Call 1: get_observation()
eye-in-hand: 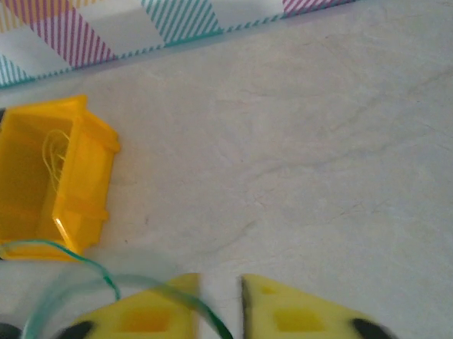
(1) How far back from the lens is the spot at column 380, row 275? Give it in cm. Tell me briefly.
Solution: Looks like 25.8 cm.
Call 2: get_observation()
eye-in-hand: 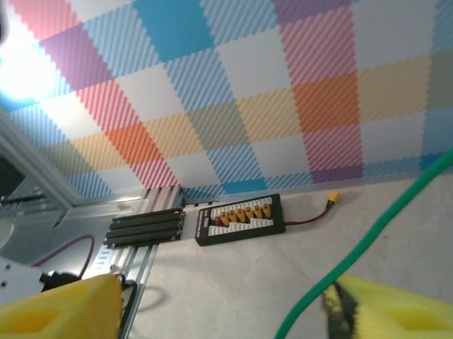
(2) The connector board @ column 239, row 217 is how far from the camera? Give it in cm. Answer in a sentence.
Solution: I'd estimate 48.0 cm.
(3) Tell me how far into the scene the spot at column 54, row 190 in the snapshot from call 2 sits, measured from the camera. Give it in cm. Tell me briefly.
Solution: Somewhere near 66.8 cm.
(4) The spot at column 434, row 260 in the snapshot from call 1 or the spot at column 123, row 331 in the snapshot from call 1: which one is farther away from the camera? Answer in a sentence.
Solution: I'd go with the spot at column 434, row 260 in the snapshot from call 1.
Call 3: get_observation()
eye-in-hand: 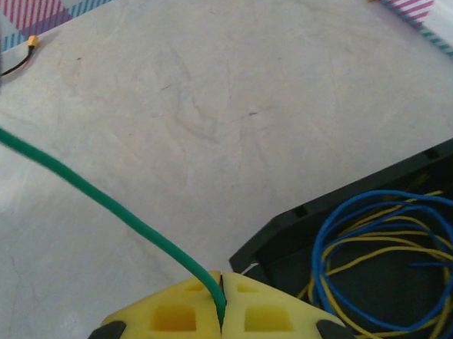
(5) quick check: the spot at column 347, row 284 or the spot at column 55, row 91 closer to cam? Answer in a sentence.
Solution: The spot at column 347, row 284 is closer.
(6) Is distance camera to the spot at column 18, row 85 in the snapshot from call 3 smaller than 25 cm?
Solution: Nope.
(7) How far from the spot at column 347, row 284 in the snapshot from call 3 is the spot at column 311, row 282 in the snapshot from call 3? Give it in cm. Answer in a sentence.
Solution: I'd say 3.2 cm.
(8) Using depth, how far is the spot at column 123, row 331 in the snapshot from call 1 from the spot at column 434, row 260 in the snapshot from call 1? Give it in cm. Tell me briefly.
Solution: Straight line: 27.4 cm.
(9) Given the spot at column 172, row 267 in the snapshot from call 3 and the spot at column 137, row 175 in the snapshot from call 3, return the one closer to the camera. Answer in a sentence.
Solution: It looks like the spot at column 172, row 267 in the snapshot from call 3 is nearer.
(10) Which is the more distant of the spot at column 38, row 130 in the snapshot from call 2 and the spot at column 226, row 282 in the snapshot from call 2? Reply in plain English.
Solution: The spot at column 38, row 130 in the snapshot from call 2, by depth.
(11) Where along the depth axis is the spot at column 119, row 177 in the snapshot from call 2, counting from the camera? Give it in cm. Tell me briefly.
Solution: Close to 64.3 cm.
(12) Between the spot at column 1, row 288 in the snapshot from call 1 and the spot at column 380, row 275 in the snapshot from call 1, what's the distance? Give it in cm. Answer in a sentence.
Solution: The distance is about 43.4 cm.
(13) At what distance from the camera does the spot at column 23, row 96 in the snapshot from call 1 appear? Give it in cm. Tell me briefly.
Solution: Somewhere near 49.1 cm.
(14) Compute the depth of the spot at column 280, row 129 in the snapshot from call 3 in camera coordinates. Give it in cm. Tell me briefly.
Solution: Roughly 31.0 cm from the viewpoint.
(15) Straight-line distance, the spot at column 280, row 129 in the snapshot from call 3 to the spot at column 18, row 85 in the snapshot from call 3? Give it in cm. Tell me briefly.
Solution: roughly 36.8 cm
